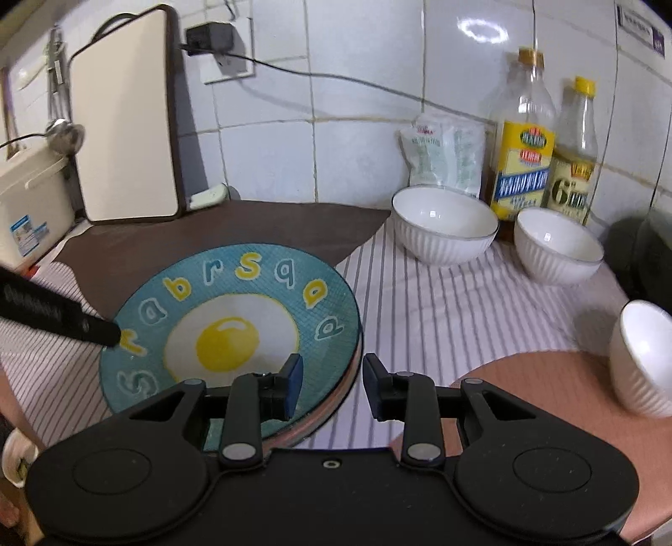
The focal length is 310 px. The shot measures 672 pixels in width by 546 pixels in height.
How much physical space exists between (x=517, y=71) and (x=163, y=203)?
0.55 m

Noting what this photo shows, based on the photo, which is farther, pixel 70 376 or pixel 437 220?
pixel 437 220

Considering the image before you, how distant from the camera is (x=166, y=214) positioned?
44.9cm

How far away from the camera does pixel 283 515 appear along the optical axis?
0.136 ft

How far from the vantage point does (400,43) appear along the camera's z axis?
0.30 meters

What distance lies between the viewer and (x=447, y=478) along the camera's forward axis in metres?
0.05

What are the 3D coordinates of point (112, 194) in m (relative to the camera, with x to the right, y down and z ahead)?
(-0.397, -0.175, 0.448)

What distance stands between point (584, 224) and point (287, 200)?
0.51m

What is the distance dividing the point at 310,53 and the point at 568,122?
1.170ft

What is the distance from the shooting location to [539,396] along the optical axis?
0.654 ft

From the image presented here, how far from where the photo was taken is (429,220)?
1.154ft

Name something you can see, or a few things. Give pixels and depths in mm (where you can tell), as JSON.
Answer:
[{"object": "medium bowl", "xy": [557, 246]}, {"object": "white rice cooker", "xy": [30, 202]}, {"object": "small bowl", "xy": [643, 357]}, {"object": "cutting board", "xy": [126, 126], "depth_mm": 376}, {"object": "large bowl", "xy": [445, 225], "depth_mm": 350}, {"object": "bag", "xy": [445, 153], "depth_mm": 360}]

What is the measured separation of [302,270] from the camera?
0.27m

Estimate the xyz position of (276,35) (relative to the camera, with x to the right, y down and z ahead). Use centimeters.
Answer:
(-7.4, -34.4, 31.2)

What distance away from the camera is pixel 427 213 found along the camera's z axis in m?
0.35

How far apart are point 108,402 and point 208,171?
419 millimetres

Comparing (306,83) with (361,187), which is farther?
(361,187)

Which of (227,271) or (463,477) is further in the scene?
(227,271)
